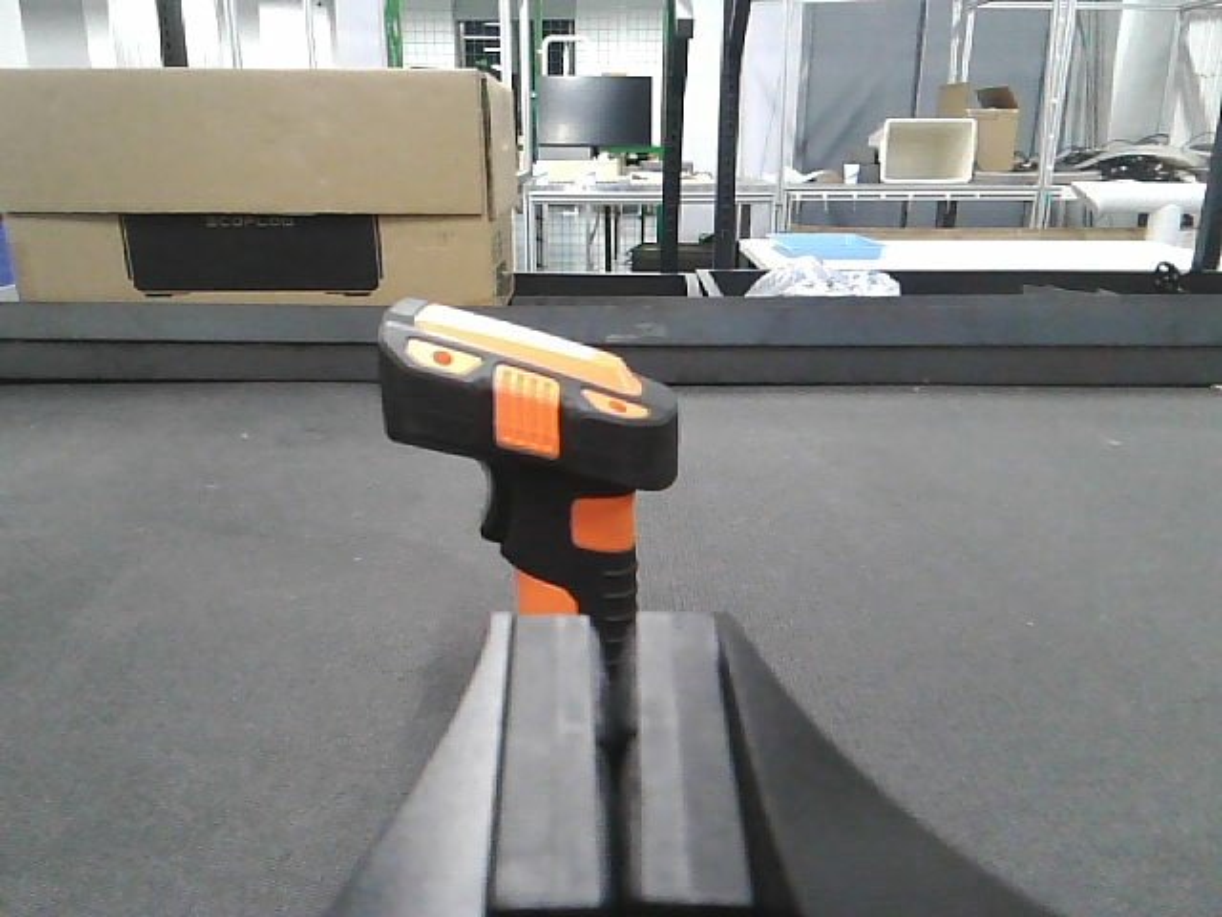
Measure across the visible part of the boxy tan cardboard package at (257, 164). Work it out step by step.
Real span ~ 21.5 cm
Edge pixels: (256, 301), (258, 72)
Apparent span = sqrt((258 - 256)**2 + (301 - 72)**2) = 229 px
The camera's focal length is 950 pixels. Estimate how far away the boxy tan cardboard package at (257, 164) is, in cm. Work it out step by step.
Depth = focal length * real span / apparent span = 950 * 21.5 / 229 = 89.2 cm
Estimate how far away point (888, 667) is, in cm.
44.5
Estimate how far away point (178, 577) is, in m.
0.54
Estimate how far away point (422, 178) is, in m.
0.91
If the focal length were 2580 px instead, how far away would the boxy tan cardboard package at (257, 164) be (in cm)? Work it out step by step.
Depth = focal length * real span / apparent span = 2580 * 21.5 / 229 = 242.2 cm
